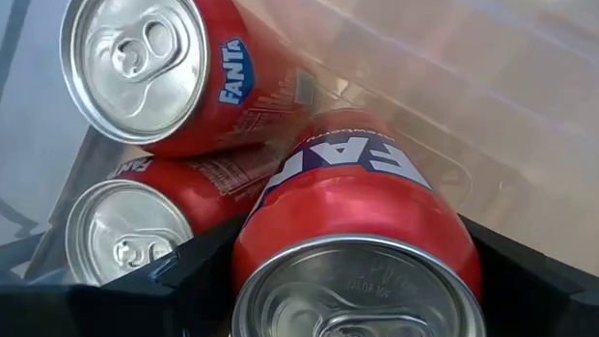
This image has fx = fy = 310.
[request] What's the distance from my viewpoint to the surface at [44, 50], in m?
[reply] Roughly 0.26 metres.
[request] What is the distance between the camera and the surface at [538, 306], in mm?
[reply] Roughly 60 millimetres.
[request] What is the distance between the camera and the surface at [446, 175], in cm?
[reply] Roughly 20 centimetres.
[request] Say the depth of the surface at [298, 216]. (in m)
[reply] Roughly 0.07 metres.
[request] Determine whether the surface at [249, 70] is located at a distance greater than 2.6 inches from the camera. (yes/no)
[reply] Yes.
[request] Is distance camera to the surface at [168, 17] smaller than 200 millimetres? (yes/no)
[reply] Yes.
